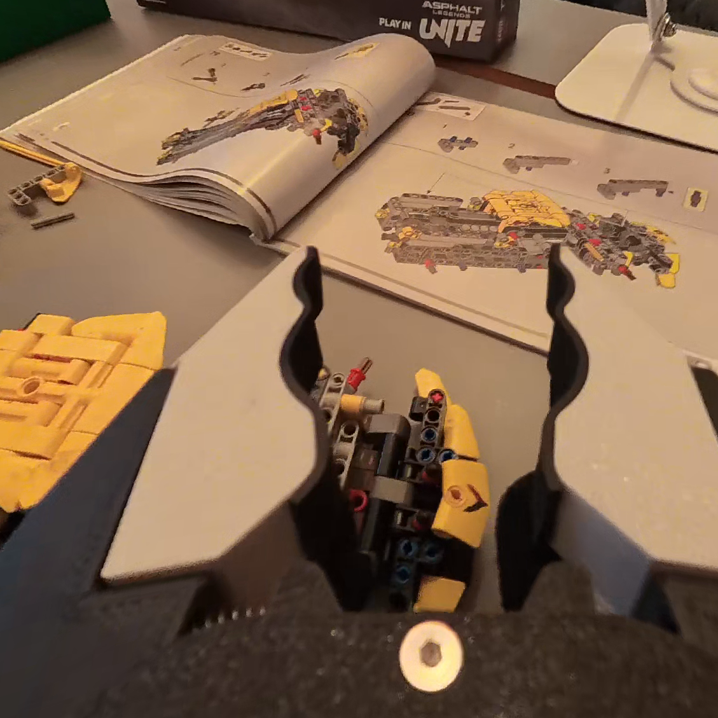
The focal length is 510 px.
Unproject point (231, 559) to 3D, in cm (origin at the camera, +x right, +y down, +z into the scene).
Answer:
(-1.4, 2.3, 6.8)

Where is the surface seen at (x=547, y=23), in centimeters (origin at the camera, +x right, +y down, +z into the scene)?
(17.5, -31.1, 42.0)

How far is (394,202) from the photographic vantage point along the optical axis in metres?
0.300

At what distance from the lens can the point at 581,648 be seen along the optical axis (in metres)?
0.050

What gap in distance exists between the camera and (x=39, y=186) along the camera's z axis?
35.8 cm

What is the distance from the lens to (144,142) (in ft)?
1.238

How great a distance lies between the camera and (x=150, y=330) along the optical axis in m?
0.189

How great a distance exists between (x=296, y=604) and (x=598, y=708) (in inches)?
1.26

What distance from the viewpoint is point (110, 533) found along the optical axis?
7.4 centimetres

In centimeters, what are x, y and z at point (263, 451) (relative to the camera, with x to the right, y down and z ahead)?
(-1.3, 1.3, 8.0)

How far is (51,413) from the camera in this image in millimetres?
176

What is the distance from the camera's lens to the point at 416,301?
257 mm

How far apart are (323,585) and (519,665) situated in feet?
0.076

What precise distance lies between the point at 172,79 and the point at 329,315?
0.301 m

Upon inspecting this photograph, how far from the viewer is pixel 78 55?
0.483 metres
